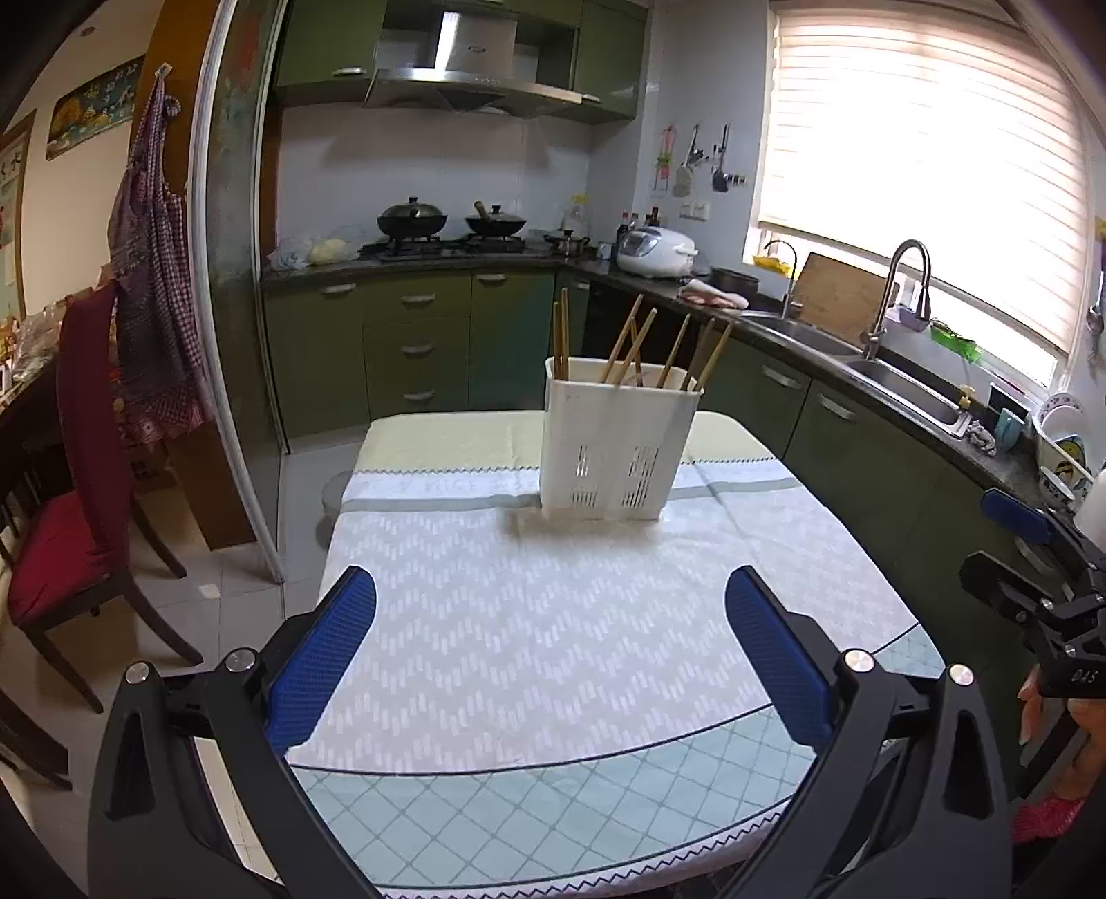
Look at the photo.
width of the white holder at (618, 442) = 0.14 metres.
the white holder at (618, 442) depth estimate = 0.39 metres.
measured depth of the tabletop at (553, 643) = 0.32 metres.
